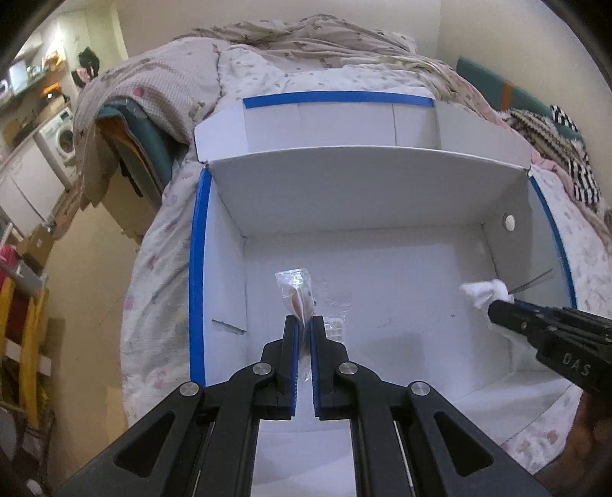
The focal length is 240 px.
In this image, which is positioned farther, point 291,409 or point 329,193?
point 329,193

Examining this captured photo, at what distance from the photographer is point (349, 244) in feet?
0.852

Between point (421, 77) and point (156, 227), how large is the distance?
3.339ft

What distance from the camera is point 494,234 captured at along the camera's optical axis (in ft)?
0.787

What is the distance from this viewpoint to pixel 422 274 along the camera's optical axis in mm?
244

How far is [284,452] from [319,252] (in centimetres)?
21.6

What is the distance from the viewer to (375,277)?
0.245m

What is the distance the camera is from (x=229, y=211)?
0.211m

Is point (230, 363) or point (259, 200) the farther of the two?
point (259, 200)

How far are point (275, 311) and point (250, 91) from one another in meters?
0.602

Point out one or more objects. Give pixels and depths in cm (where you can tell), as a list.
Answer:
- clear plastic packet [297,296]
- white box [383,214]: 23.8 cm

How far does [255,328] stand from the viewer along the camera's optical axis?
23.0cm

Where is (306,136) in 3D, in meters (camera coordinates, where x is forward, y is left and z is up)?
(0.339, -0.005, 0.198)

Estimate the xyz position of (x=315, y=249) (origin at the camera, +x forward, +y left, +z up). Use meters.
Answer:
(0.258, -0.014, 0.012)

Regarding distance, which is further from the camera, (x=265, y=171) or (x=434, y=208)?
(x=434, y=208)

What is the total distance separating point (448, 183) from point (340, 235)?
0.433ft

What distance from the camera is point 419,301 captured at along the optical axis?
23.3cm

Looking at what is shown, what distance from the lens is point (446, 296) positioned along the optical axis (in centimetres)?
23.3
